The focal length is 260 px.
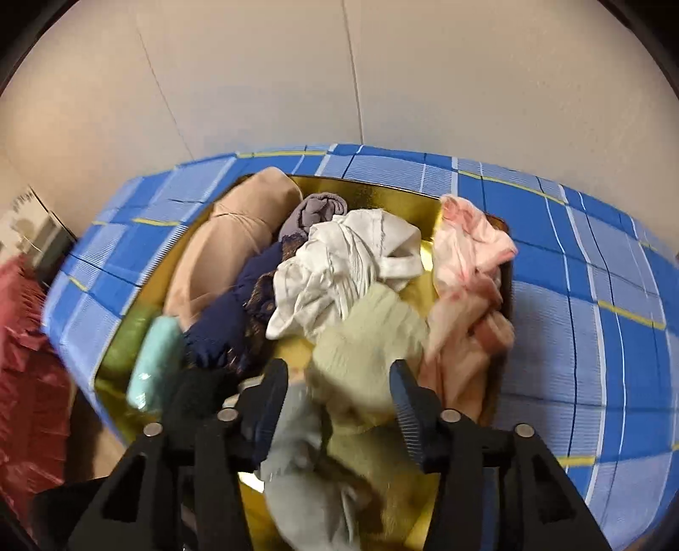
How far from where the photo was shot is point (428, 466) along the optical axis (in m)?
0.062

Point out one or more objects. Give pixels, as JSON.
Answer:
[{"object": "shiny gold tray", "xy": [374, 192]}, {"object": "blue checked cloth", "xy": [594, 338]}]
